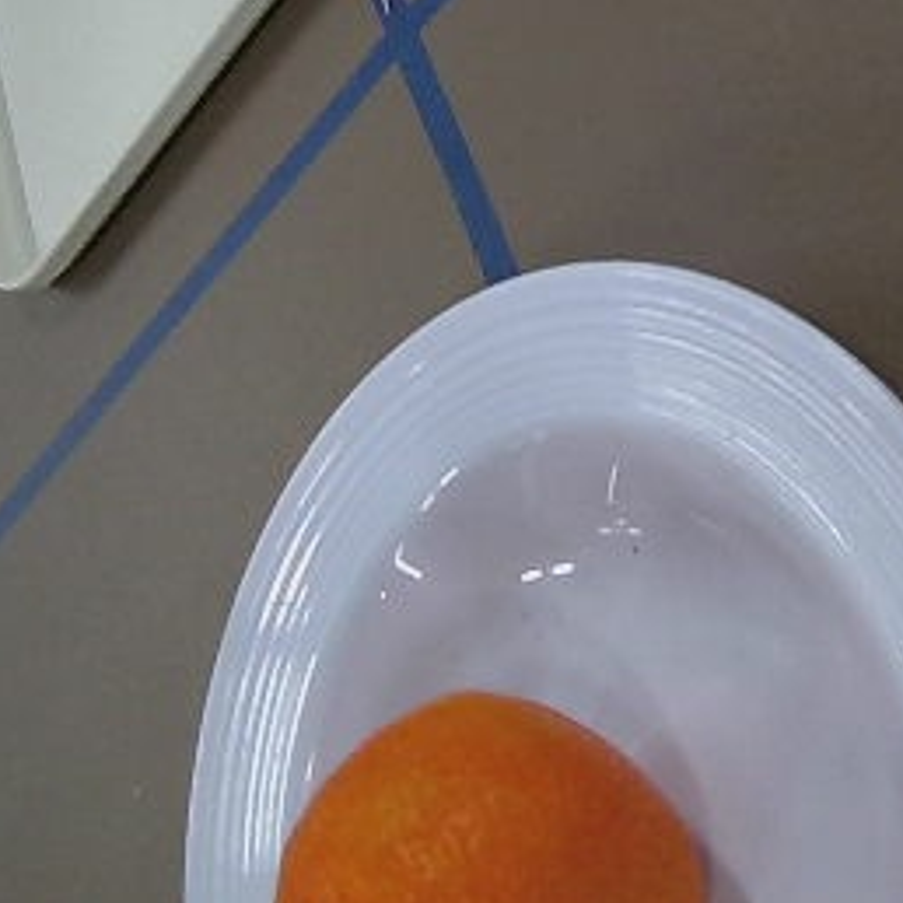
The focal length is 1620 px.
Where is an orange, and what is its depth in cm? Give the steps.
Position in the image: (495, 887)
Opposite edges: (281, 876), (705, 876)
Apparent size = 705 - 281 = 424 px
Actual size ≈ 7.3 cm
Depth = focal length × actual size / apparent size = 1620 × 7.3 / 424 = 27.9 cm
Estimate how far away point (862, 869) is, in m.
0.271
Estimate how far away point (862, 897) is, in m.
0.271
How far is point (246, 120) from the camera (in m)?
0.465
